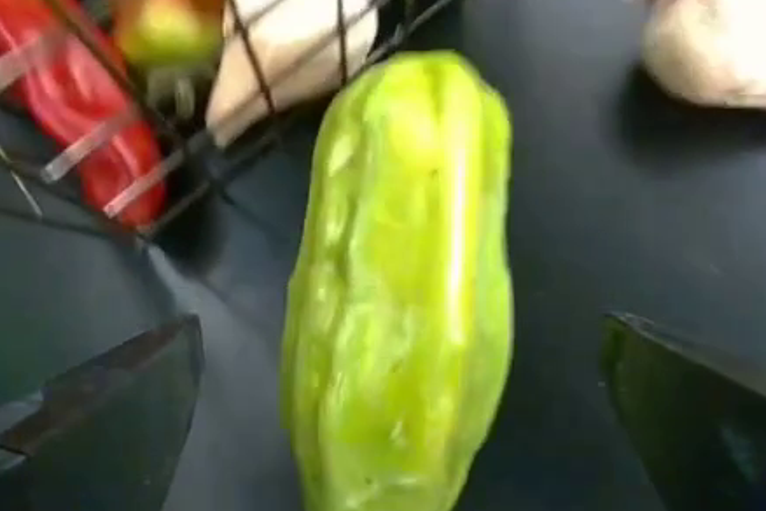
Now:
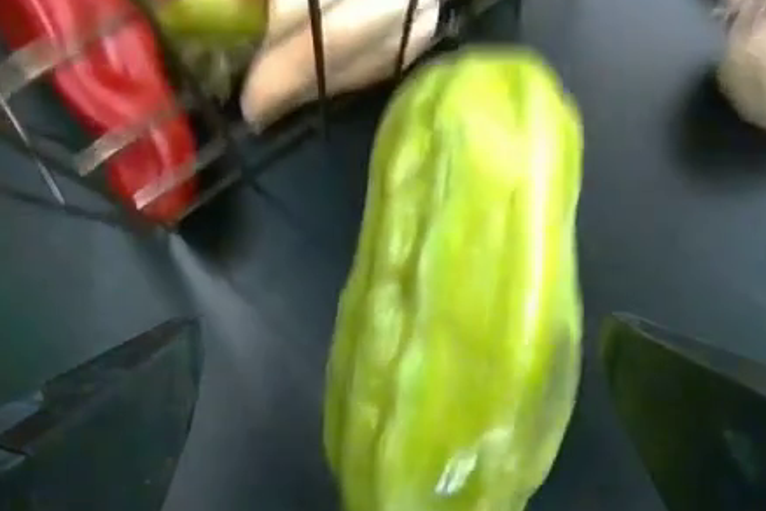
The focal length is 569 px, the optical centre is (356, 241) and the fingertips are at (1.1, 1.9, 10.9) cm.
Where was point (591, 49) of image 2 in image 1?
[533, 47]
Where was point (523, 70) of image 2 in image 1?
[442, 66]
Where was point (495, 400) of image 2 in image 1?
[425, 363]
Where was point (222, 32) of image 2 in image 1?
[184, 57]
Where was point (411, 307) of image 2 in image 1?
[345, 283]
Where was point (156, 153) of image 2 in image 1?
[122, 162]
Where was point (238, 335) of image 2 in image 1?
[217, 334]
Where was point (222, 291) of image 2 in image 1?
[200, 294]
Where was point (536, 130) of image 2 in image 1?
[453, 116]
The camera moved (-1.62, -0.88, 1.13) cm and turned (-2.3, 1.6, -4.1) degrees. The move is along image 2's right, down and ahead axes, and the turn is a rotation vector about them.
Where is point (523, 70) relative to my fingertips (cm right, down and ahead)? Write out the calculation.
Same point in image 1: (442, 66)
Lens distortion: small
With the camera's turn undone = (442, 66) rotated by (2.3, -1.6, 4.1) degrees = (440, 48)
Parallax in x = 440 - 523 = -83 px
Pixels from centre = 440 - 356 = 84 px
Depth = (focal length * move right - pixels from centre * move ahead) / parallax = (569 * (-1.62) - 84 * 1.13) / (-83) = (-921.78 - 94.92) / (-83) = -1016.7 / (-83) = 12.2 cm
Right of the camera = (x - centre x) * depth / focal length = (523 - 356) * 12.2 / 569 = 3.6 cm
Down from the camera = (y - centre y) * depth / focal length = (70 - 241) * 12.2 / 569 = -3.7 cm
From the fingertips = (right, down, depth) - fingertips = (3.6, -3.7, 12.2) - (1.1, 1.9, 10.9) = (2.5, -5.6, 1.3) cm
Between the fingers? no
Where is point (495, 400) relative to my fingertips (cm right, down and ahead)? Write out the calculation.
Same point in image 1: (425, 363)
Lens distortion: small
With the camera's turn undone = (425, 363) rotated by (2.3, -1.6, 4.1) degrees = (400, 343)
Parallax in x = 400 - 495 = -95 px
Pixels from centre = 400 - 356 = 44 px
Depth = (focal length * move right - pixels from centre * move ahead) / parallax = (569 * (-1.62) - 44 * 1.13) / (-95) = (-921.78 - 49.72) / (-95) = -971.5 / (-95) = 10.2 cm
Right of the camera = (x - centre x) * depth / focal length = (495 - 356) * 10.2 / 569 = 2.5 cm
Down from the camera = (y - centre y) * depth / focal length = (400 - 241) * 10.2 / 569 = 2.9 cm
From the fingertips = (right, down, depth) - fingertips = (2.5, 2.9, 10.2) - (1.1, 1.9, 10.9) = (1.4, 1.0, -0.7) cm
Between the fingers? yes
